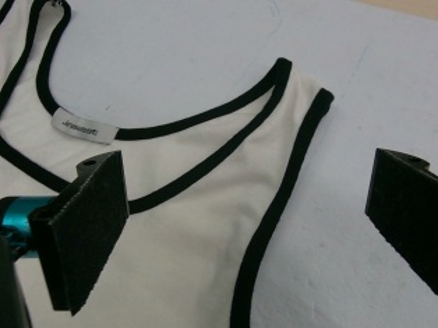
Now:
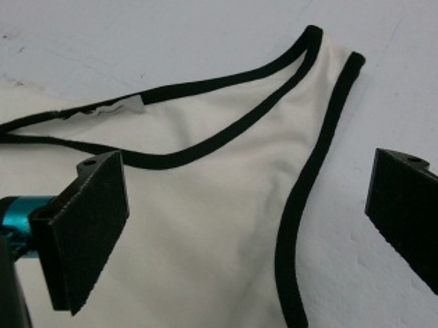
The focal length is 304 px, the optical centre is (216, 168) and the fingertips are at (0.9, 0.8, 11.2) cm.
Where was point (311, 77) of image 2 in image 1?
[277, 115]
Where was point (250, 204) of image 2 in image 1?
[211, 250]
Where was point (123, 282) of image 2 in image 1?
out of view
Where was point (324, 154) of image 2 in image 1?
[289, 193]
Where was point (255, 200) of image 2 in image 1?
[217, 246]
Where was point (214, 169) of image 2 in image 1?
[177, 213]
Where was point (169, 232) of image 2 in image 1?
[132, 278]
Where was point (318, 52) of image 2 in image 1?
[286, 87]
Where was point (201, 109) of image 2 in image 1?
[169, 149]
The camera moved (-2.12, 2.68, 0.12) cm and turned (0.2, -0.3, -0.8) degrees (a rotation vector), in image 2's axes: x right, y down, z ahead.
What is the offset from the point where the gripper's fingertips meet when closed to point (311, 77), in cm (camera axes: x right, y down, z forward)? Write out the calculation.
Same point in image 1: (277, 115)
Lens distortion: small
Without the rotation = (277, 115) rotated by (-0.2, 0.3, 0.8) degrees = (279, 117)
Disparity in y = 117 - 77 = 40 px
Pixels from centre = 117 - 168 = -51 px
Depth = (focal length · move down - pixels from centre · move ahead) / disparity = (304 · 2.68 - (-51) · 0.12) / 40 = (814.72 - (-6.12)) / 40 = 820.84 / 40 = 20.5 cm
Right of the camera = (x - centre x) · depth / focal length = (311 - 216) · 20.5 / 304 = 6.4 cm
Down from the camera = (y - centre y) · depth / focal length = (77 - 168) · 20.5 / 304 = -6.1 cm
Offset = (right, down, depth) - fingertips = (6.4, -6.1, 20.5) - (0.9, 0.8, 11.2) = (5.5, -6.9, 9.3) cm
Is that point where the fingertips would close? no
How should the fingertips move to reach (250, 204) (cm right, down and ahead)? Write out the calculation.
Same point in image 1: (211, 250)
Lens distortion: small
Without the rotation = (211, 250) rotated by (-0.2, 0.3, 0.8) degrees = (211, 251)
Disparity in y = 251 - 204 = 47 px
Pixels from centre = 251 - 168 = 83 px
Depth = (focal length · move down - pixels from centre · move ahead) / disparity = (304 · 2.68 - 83 · 0.12) / 47 = (814.72 - 9.96) / 47 = 804.76 / 47 = 17.1 cm
Right of the camera = (x - centre x) · depth / focal length = (250 - 216) · 17.1 / 304 = 1.9 cm
Down from the camera = (y - centre y) · depth / focal length = (204 - 168) · 17.1 / 304 = 2.0 cm
Offset = (right, down, depth) - fingertips = (1.9, 2.0, 17.1) - (0.9, 0.8, 11.2) = (1.0, 1.2, 5.9) cm
Is that point where the fingertips would close? no
